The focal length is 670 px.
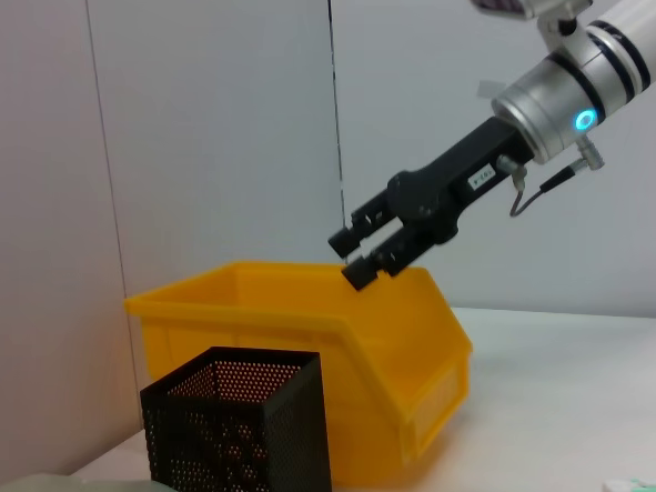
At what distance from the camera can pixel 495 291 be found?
0.841 meters

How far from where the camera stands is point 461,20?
794mm

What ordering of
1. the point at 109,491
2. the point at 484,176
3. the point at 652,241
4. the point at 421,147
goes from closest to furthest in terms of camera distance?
the point at 109,491, the point at 484,176, the point at 652,241, the point at 421,147

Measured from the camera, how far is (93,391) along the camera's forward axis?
0.526 meters

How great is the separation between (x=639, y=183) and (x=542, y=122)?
39.9 centimetres

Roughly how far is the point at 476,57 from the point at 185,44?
352mm

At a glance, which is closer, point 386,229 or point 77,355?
point 77,355

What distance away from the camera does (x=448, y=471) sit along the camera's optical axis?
0.462 m

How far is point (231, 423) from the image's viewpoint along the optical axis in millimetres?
322

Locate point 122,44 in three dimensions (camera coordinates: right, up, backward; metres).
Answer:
(-0.166, 0.163, -0.550)

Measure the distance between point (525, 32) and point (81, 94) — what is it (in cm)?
49.8

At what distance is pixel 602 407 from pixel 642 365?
10.4 centimetres

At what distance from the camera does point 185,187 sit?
61.9 cm

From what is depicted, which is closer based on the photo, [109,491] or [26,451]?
[109,491]

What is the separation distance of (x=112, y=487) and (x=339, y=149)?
0.597 metres

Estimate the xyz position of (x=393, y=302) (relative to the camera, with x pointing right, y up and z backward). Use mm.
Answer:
(52, -45, -534)

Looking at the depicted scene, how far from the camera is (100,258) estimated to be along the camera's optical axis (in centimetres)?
53.1

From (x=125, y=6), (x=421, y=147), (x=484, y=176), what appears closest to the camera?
(x=484, y=176)

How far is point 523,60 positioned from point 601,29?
379 mm

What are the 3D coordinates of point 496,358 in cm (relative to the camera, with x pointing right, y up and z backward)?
(16.6, -11.1, -67.0)

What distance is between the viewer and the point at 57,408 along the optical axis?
0.496m

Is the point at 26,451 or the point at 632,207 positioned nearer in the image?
the point at 26,451

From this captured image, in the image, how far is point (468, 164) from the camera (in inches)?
16.74
